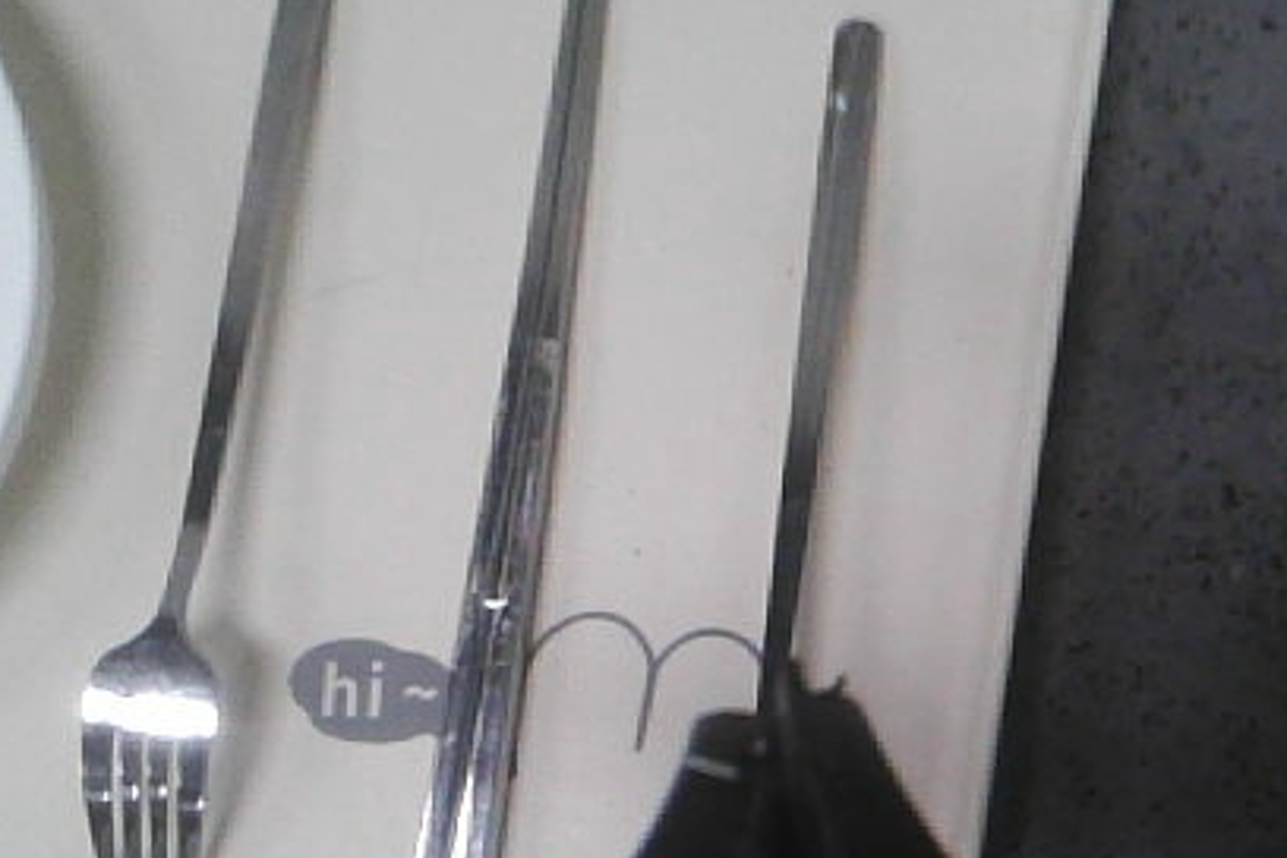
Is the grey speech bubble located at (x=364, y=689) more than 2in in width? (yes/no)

No

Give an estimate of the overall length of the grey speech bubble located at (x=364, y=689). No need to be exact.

Looks like 1in.

